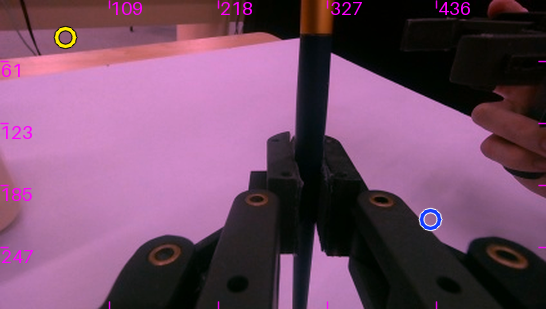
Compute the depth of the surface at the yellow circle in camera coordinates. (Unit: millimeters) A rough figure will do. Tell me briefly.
The camera is 1910 mm from the surface at the yellow circle.
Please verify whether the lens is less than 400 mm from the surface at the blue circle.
Yes.
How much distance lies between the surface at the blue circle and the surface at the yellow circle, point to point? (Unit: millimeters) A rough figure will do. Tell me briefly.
I'd say 2443 mm.
